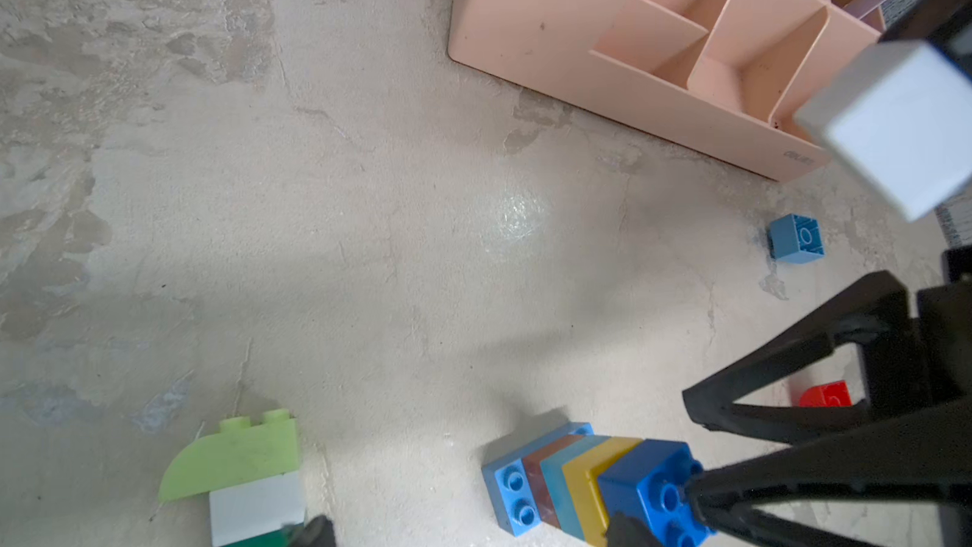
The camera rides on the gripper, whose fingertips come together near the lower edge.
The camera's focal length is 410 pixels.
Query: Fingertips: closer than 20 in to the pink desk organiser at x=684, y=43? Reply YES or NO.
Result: YES
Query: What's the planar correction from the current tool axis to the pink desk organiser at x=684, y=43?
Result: 5.2 in to the right; 4.3 in up
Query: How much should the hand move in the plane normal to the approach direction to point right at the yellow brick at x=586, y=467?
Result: 1.7 in to the right; 1.7 in down
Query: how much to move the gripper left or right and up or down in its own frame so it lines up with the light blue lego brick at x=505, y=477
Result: 0.5 in to the right; 3.0 in down
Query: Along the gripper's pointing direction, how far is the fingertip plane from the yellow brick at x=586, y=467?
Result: around 2.3 in
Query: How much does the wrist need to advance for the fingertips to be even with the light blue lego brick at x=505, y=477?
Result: around 3.3 in
